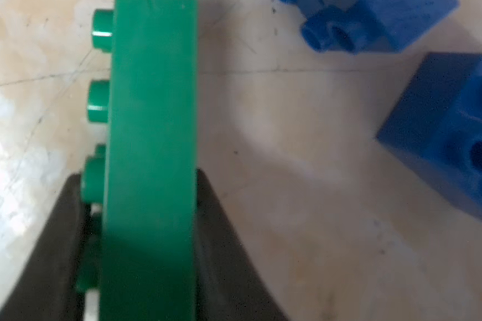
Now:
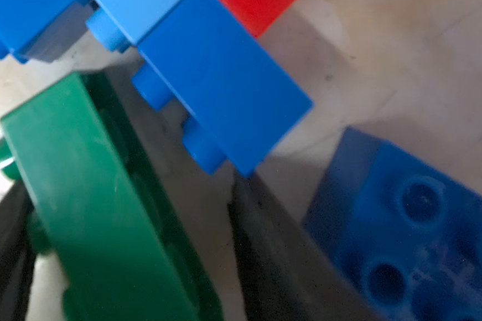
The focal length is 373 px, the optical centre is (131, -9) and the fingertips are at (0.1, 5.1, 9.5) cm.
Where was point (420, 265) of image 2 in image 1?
out of view
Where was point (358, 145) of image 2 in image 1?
[449, 61]
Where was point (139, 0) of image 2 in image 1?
out of view
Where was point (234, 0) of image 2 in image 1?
out of view
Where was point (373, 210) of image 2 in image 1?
[472, 103]
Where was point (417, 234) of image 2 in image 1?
out of view
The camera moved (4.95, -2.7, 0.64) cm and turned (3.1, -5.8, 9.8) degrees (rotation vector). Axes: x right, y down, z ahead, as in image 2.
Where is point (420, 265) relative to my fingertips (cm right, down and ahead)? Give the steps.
Same point in image 1: out of view, so can't triangulate
Estimated depth ≈ 7.6 cm
Right of the camera ≈ 5.9 cm
Down from the camera ≈ 5.3 cm
From the fingertips = (right, down, depth) - fingertips = (5.9, 5.3, 7.6) - (0.1, 5.1, 9.5) = (5.8, 0.2, -1.9) cm
Is that point where the fingertips would close? no
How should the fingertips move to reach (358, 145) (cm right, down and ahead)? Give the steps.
Same point in image 1: (449, 61)
Lens distortion: small
Without the rotation = (449, 61) rotated by (-3.1, 5.8, -9.8) degrees = (534, 25)
Disparity in x = 534 - 358 = 176 px
Pixels from centre = 534 - 131 = 403 px
Depth = (focal length × move right - pixels from centre × move ahead) / disparity = (373 × 4.95 - 403 × 0.64) / 176 = (1846.35 - 257.92) / 176 = 1588.43 / 176 = 9.0 cm
Right of the camera ≈ 5.5 cm
Down from the camera ≈ 3.5 cm
From the fingertips = (right, down, depth) - fingertips = (5.5, 3.5, 9.0) - (0.1, 5.1, 9.5) = (5.4, -1.6, -0.5) cm
Is that point where the fingertips would close? no
